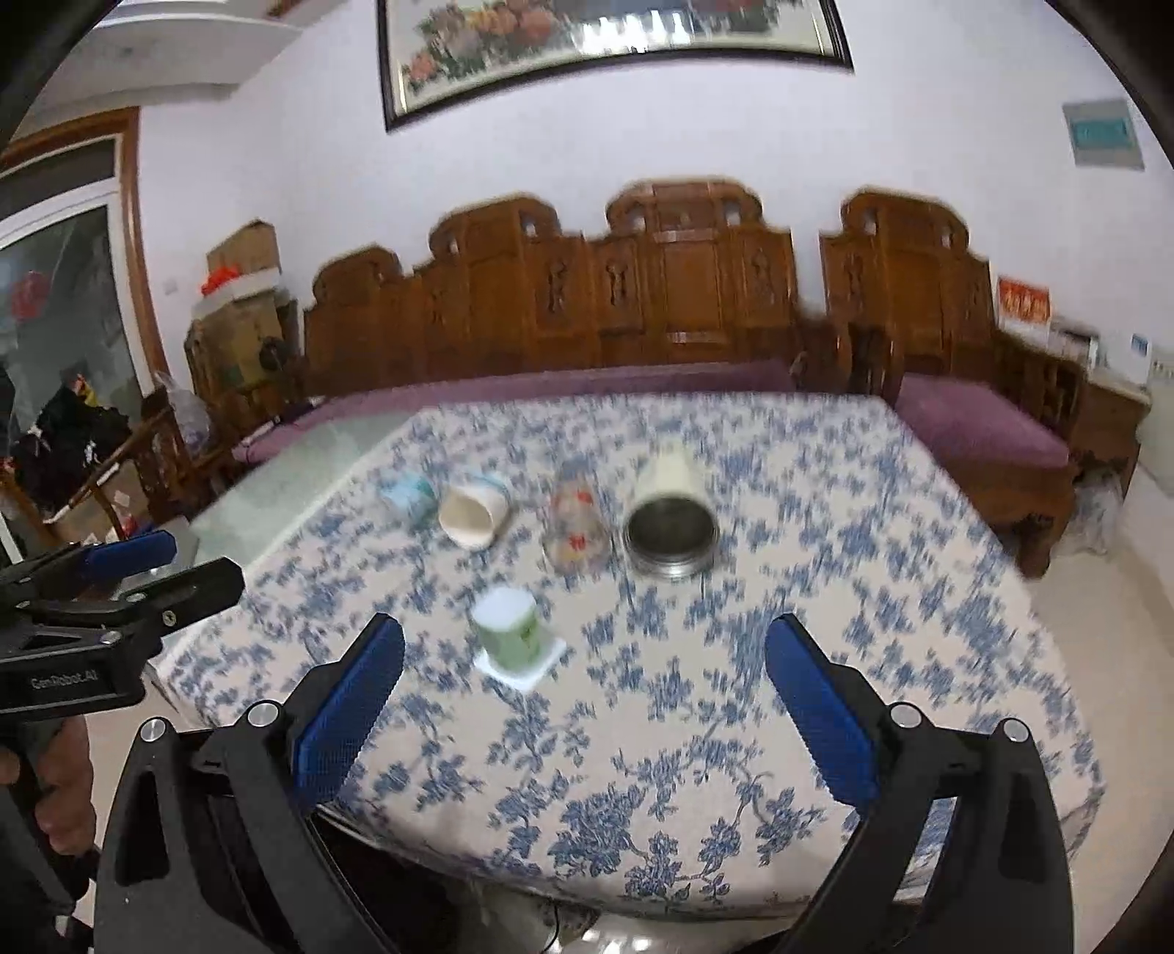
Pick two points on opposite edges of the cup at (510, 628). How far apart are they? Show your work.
Real size ≈ 4.8 cm
Edge pixels: (476, 635), (538, 624)
Size in pixels = √((538 − 476)² + (635 − 624)²) = 63 px
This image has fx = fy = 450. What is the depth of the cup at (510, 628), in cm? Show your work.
Depth = focal length × real size / size in pixels = 450 × 4.8 / 63 = 34.3 cm
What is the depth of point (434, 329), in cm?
162.9
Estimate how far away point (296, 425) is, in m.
1.51
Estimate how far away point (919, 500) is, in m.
0.46
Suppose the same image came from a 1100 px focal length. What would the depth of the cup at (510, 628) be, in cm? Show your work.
Depth = focal length × real size / size in pixels = 1100 × 4.8 / 63 = 83.8 cm
